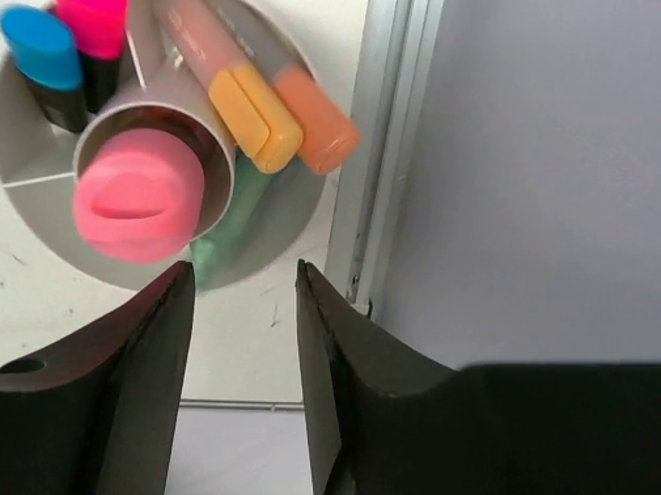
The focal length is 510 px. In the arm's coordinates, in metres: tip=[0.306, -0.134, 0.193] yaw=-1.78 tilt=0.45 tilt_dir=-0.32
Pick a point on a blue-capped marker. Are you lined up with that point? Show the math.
Blue-capped marker: pixel (43, 47)
Going straight down, the gripper lands at: (242, 168)
Error right in the image ≈ -0.069 m
Error up in the image ≈ 0.056 m
Image right, in the arm's axes = (cos(yaw), sin(yaw)) = (cos(-1.78), sin(-1.78)) = (-0.208, -0.978)
Image up, in the arm's axes = (-sin(yaw), cos(yaw)) = (0.978, -0.208)
Move = error right · image right + error up · image up = -0.069 · (-0.208, -0.978) + 0.056 · (0.978, -0.208) = (0.069, 0.056) m
Target = tip + move = (0.306, -0.134) + (0.069, 0.056) = (0.375, -0.078) m
Length of the move = √(0.069² + 0.056²) = 0.089 m
Lined up (within 0.02 m)? 0.089 ≥ 0.02, so no
